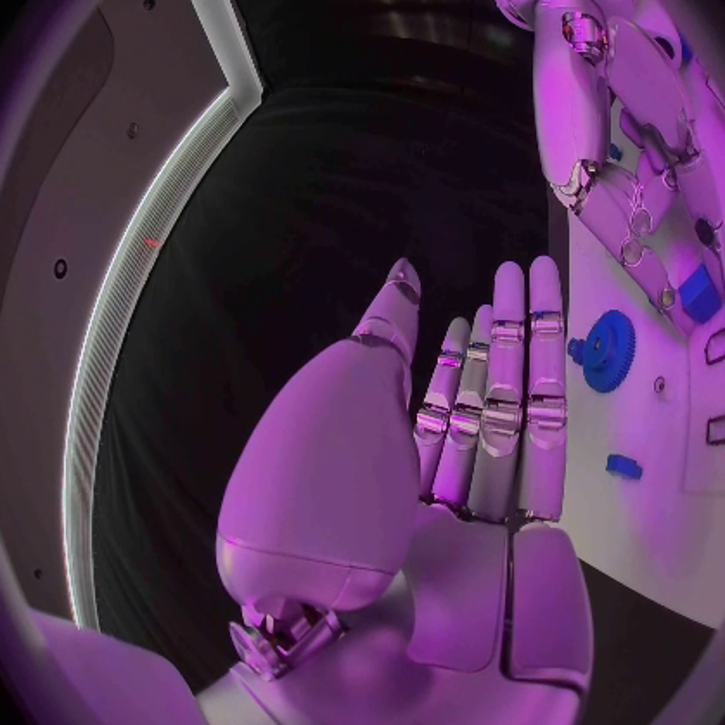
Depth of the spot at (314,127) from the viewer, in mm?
926 mm

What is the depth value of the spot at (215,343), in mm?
736 mm

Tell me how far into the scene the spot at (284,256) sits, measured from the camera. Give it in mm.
754 mm

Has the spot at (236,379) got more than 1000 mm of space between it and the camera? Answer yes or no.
no

